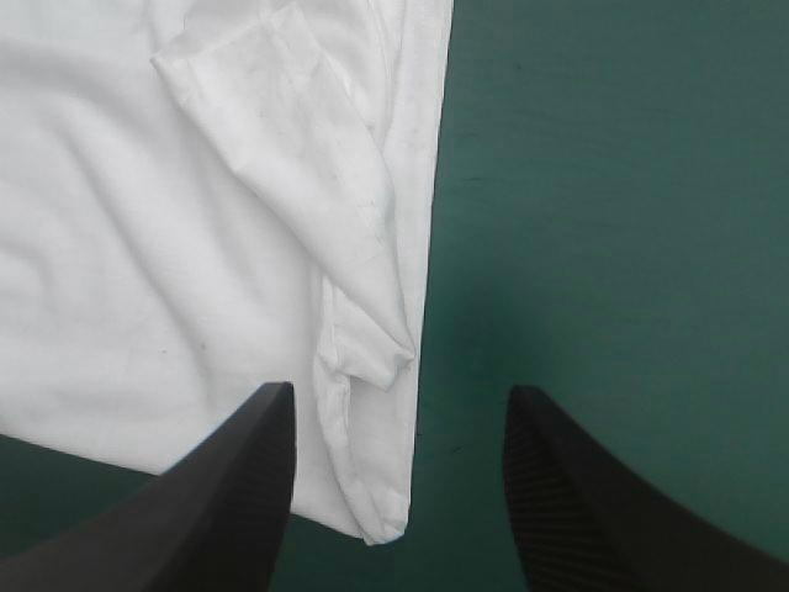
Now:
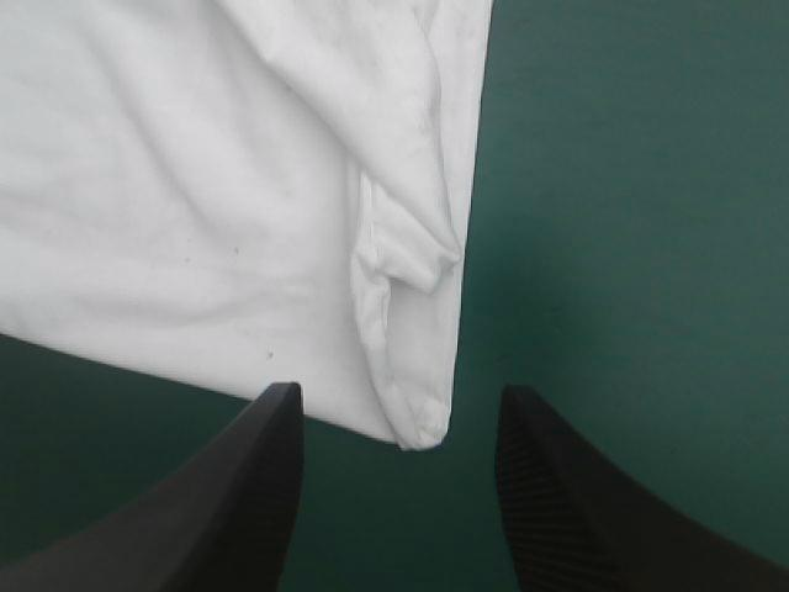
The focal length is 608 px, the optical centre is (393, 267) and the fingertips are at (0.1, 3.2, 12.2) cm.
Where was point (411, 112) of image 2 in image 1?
[367, 222]
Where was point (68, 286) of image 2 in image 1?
[46, 380]
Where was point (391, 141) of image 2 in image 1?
[349, 248]
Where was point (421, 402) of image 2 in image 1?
[383, 495]
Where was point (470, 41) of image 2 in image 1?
[421, 153]
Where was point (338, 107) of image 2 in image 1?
[301, 217]
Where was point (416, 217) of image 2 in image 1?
[373, 318]
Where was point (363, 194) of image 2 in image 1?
[324, 296]
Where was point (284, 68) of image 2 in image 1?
[251, 179]
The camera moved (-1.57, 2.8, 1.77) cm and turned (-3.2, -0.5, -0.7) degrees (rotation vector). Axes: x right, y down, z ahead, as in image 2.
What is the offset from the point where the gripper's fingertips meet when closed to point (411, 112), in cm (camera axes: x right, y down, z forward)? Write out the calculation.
Same point in image 1: (367, 222)
Lens distortion: small
Corrected for the turn = (367, 222) rotated by (3.2, 0.5, 0.7) degrees = (373, 187)
Shift in y = 187 − 112 = 75 px
Pixels from centre = 187 − 267 = -80 px
Depth = (focal length × move down − pixels from centre × move ahead) ÷ shift = (608 × 2.8 − (-80) × 1.77) ÷ 75 = (1702.4 − (-141.6)) ÷ 75 = 1844 ÷ 75 = 24.6 cm
Right of the camera = (x − centre x) × depth ÷ focal length = (411 − 393) × 24.6 ÷ 608 = 0.7 cm
Down from the camera = (y − centre y) × depth ÷ focal length = (112 − 267) × 24.6 ÷ 608 = -6.3 cm
From the fingertips = (right, down, depth) − fingertips = (0.7, -6.3, 24.6) − (0.1, 3.2, 12.2) = (0.6, -9.5, 12.4) cm
Between the fingers? no
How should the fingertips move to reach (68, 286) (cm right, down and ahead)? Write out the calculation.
Same point in image 1: (46, 380)
Lens distortion: small
Corrected for the turn = (46, 380) rotated by (3.2, 0.5, 0.7) degrees = (55, 341)
Shift in y = 341 − 286 = 55 px
Pixels from centre = 341 − 267 = 74 px
Depth = (focal length × move down − pixels from centre × move ahead) ÷ shift = (608 × 2.8 − 74 × 1.77) ÷ 55 = (1702.4 − 130.98) ÷ 55 = 1571.42 ÷ 55 = 28.6 cm
Right of the camera = (x − centre x) × depth ÷ focal length = (68 − 393) × 28.6 ÷ 608 = -15.3 cm
Down from the camera = (y − centre y) × depth ÷ focal length = (286 − 267) × 28.6 ÷ 608 = 0.9 cm
From the fingertips = (right, down, depth) − fingertips = (-15.3, 0.9, 28.6) − (0.1, 3.2, 12.2) = (-15.4, -2.3, 16.4) cm
Between the fingers? no
